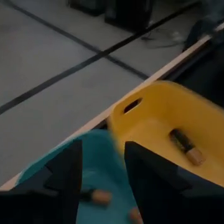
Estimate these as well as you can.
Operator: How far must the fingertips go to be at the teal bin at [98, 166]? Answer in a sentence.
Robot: The teal bin at [98, 166] is located 109 millimeters from the end effector's fingertips.
